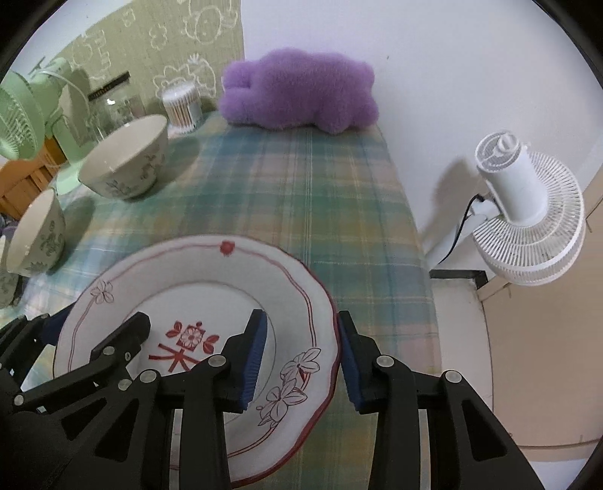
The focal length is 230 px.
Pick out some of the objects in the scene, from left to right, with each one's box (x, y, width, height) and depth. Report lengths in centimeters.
white bowl: [78, 115, 90, 84]; 16.1 cm
cotton swab container: [162, 81, 41, 52]; 25.2 cm
purple plush toy: [219, 48, 159, 86]; 23.9 cm

